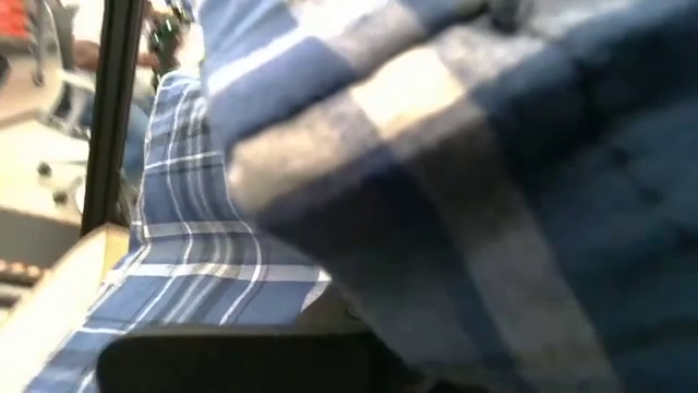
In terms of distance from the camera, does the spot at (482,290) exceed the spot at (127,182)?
no
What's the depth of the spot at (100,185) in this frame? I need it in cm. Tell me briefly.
Somewhere near 52.0 cm.
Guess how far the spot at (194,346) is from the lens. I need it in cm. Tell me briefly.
The depth is 3.6 cm.
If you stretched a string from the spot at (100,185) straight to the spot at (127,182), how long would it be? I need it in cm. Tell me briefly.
Looks like 3.5 cm.
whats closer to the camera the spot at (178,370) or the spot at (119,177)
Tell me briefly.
The spot at (178,370) sits closer.
